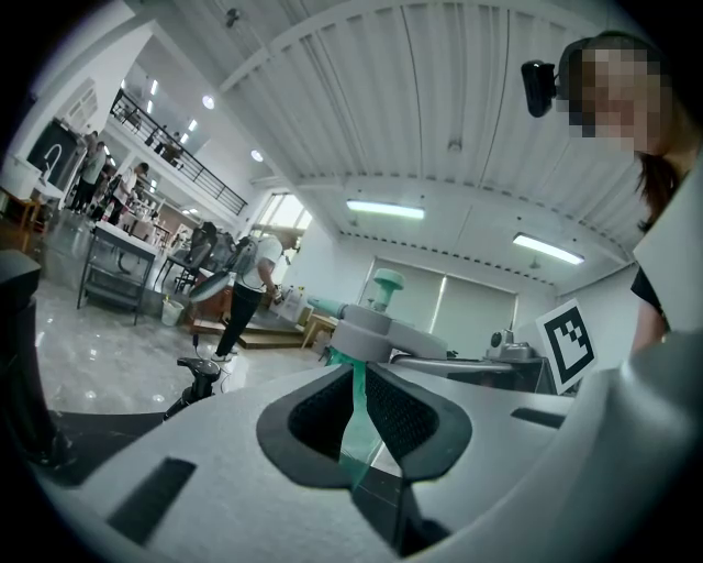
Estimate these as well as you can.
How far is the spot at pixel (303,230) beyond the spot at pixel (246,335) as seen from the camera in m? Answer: roughly 2.87 metres
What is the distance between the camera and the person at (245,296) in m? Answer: roughly 1.39 metres
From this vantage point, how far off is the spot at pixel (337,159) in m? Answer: roughly 2.06 metres
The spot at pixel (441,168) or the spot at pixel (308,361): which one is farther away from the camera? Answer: the spot at pixel (308,361)
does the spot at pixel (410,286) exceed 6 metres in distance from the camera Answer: nope
